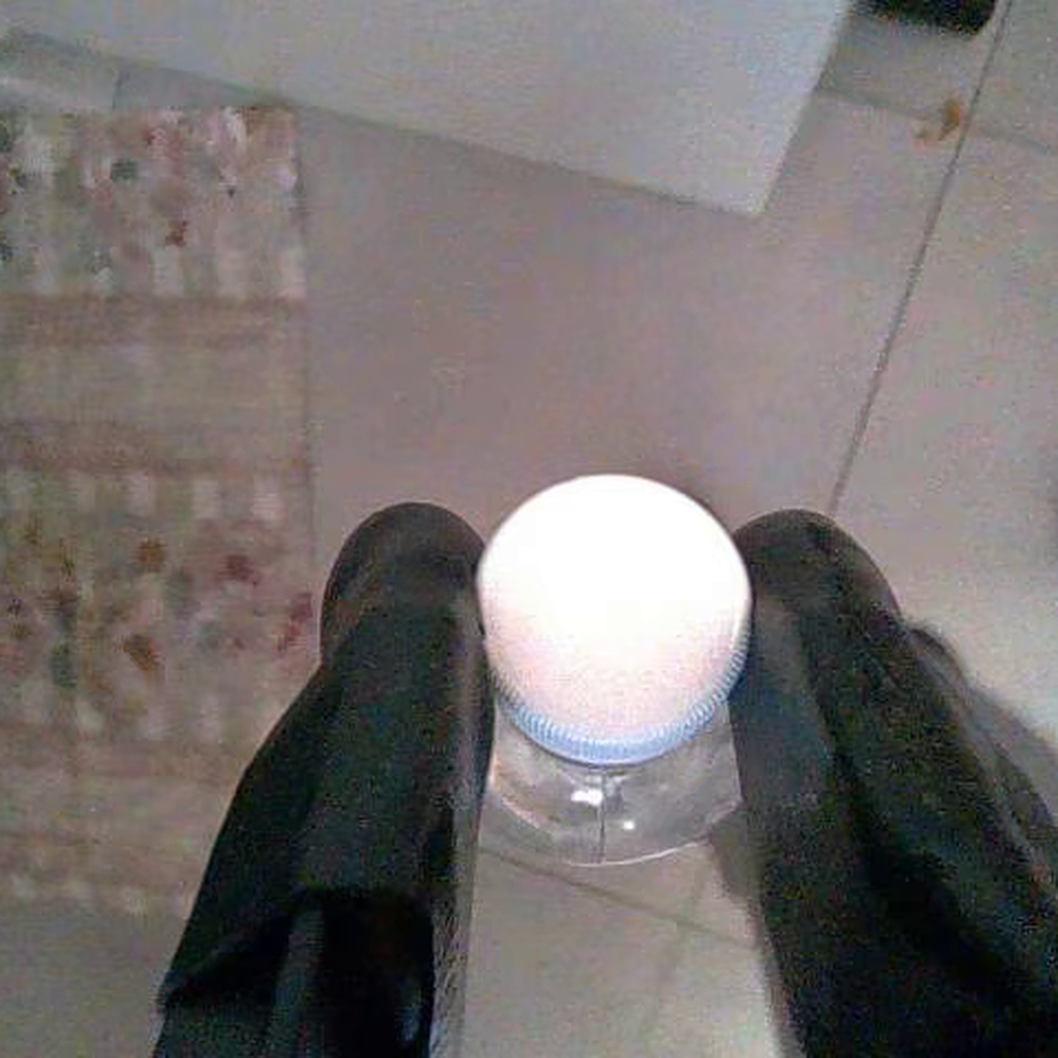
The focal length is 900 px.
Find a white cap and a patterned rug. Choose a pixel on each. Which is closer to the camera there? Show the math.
White cap: pixel (611, 583), depth ≈ 8.5 cm
Patterned rug: pixel (73, 428), depth ≈ 69.1 cm
Compare the depths: 8.5 < 69.1
Closer: white cap
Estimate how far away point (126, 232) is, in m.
0.661
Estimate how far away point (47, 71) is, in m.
0.651
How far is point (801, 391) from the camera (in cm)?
60.1
